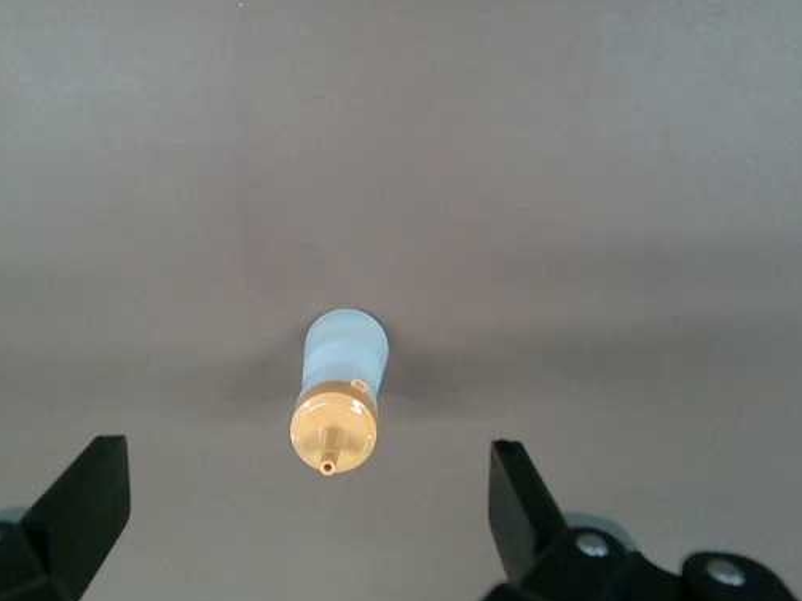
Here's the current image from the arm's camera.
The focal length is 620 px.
Figure out the distance from the fingertips to the bottle located at (338,402). [inches]
Answer: 8.3
